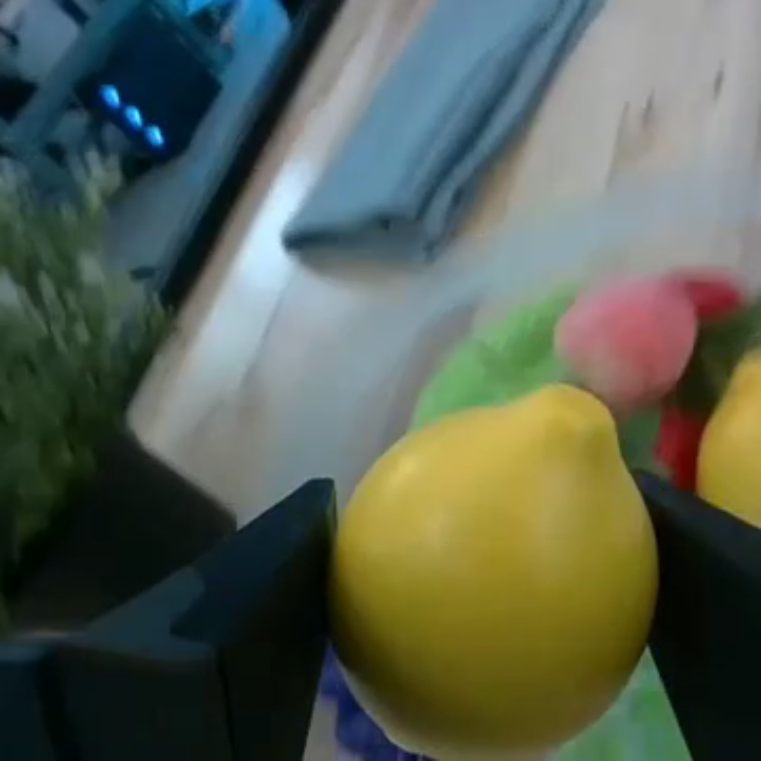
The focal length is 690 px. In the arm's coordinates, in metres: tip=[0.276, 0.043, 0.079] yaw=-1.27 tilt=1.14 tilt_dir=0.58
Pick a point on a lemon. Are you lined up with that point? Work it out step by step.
Lemon: at (491, 567)
Where the gripper would land if lowered straight down: (653, 675)
Offset right in the image ≈ 0.011 m (as if seen from straight overhead; perspective puts the point's pixel left of the landing spot)
Offset up in the image ≈ -0.021 m (as if seen from straight overhead; perspective puts the point's pixel above the landing spot)
Image right, in the arm's axes = (cos(yaw), sin(yaw)) = (cos(-1.27), sin(-1.27)) = (0.296, -0.955)
Image up, in the arm's axes = (-sin(yaw), cos(yaw)) = (0.955, 0.296)
Move = offset right × image right + offset up × image up = 0.011 × (0.296, -0.955) + (-0.021) × (0.955, 0.296) = (-0.017, -0.017) m
Goal = tip + move = (0.276, 0.043) + (-0.017, -0.017) = (0.259, 0.026) m
Length of the move = √((-0.017)² + (-0.017)²) = 0.024 m
Lined up (within 0.02 m)? 0.024 ≥ 0.02, so no
